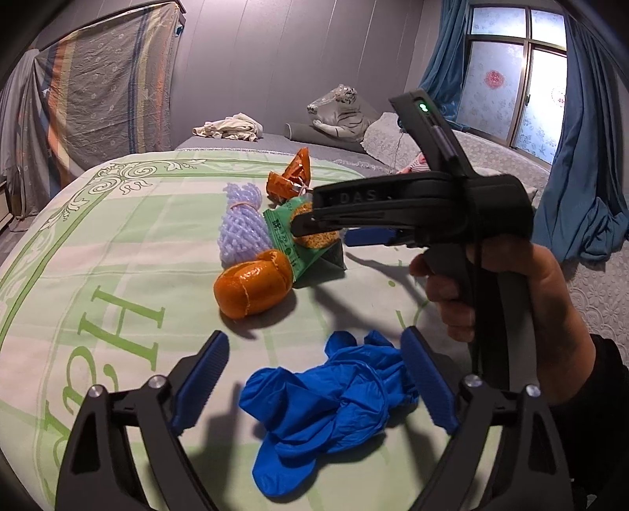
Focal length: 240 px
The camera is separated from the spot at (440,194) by four inches.
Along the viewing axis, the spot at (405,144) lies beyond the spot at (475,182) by fifty-nine inches.
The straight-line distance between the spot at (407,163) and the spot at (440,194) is sixty-eight inches.
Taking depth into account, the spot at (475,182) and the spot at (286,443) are six inches apart.
